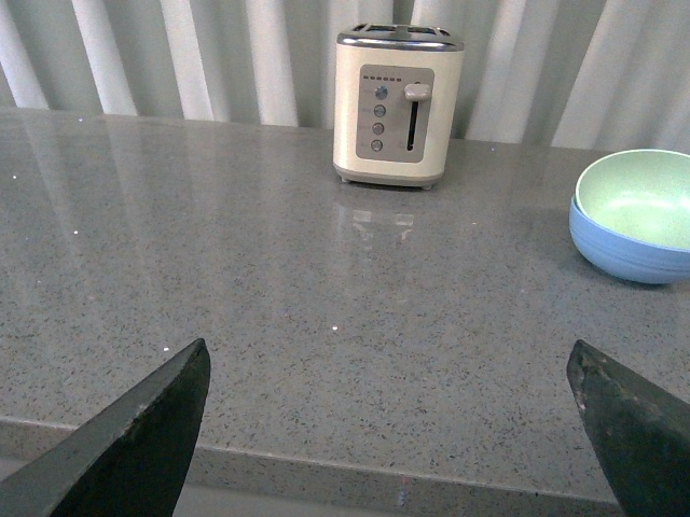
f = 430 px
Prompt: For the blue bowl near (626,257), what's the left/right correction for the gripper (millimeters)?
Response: right by 235 mm

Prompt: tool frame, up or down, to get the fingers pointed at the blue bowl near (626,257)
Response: down

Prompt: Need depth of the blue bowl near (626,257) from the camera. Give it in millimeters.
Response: 367 mm

